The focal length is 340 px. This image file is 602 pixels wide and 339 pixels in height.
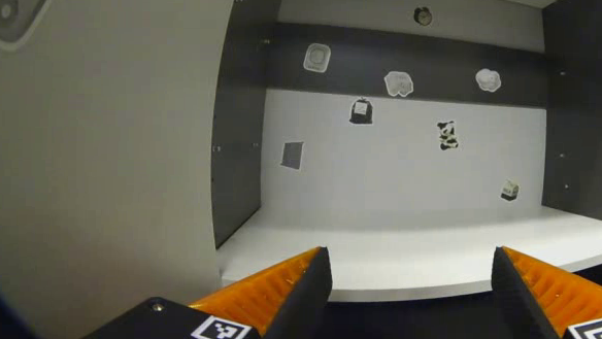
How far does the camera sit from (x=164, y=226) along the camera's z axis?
165mm

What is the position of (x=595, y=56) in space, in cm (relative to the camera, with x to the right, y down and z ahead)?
(40.6, -17.0, 29.8)

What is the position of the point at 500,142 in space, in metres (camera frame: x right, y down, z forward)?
(0.322, -0.041, 0.464)

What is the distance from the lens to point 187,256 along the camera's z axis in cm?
19.1

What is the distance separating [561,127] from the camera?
0.405m

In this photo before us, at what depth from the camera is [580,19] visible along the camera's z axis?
0.310 metres

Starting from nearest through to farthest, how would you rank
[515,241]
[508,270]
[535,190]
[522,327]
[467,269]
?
1. [522,327]
2. [508,270]
3. [467,269]
4. [515,241]
5. [535,190]

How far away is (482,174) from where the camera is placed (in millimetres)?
478

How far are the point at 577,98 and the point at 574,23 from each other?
145 mm

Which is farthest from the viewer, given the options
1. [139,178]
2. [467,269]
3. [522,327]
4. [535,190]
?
[535,190]

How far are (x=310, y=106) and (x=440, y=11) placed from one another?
275 mm

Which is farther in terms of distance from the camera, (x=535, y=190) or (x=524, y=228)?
(x=535, y=190)

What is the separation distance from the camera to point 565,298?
0.082m

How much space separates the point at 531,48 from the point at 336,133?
14.93 inches

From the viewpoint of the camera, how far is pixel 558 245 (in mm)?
272

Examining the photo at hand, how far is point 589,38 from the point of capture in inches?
11.90

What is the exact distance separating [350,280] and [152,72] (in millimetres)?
220

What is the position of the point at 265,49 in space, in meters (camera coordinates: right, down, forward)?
(-0.059, -0.186, 0.442)

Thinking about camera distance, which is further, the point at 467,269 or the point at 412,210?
the point at 412,210

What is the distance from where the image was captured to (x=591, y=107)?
32.6cm

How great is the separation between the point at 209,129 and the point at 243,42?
0.528 ft

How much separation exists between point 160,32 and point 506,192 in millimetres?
550

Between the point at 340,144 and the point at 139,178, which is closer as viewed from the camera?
the point at 139,178
